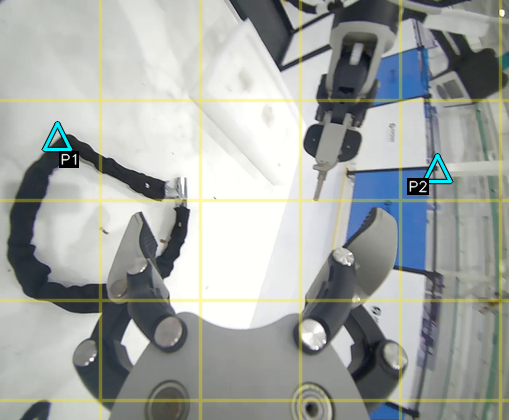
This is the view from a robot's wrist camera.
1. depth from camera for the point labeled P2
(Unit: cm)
Approx. 248.6 cm
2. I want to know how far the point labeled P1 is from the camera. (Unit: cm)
Approx. 20.3 cm
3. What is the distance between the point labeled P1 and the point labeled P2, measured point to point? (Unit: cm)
Approx. 375.2 cm
